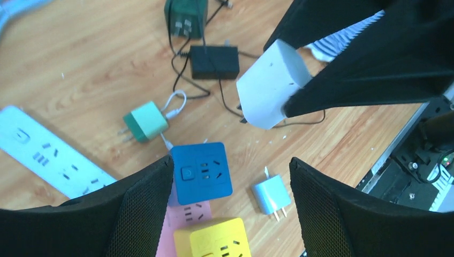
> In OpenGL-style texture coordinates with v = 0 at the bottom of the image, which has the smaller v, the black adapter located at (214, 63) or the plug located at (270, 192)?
The plug
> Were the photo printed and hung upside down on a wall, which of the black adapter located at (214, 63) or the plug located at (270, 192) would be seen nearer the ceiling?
The plug
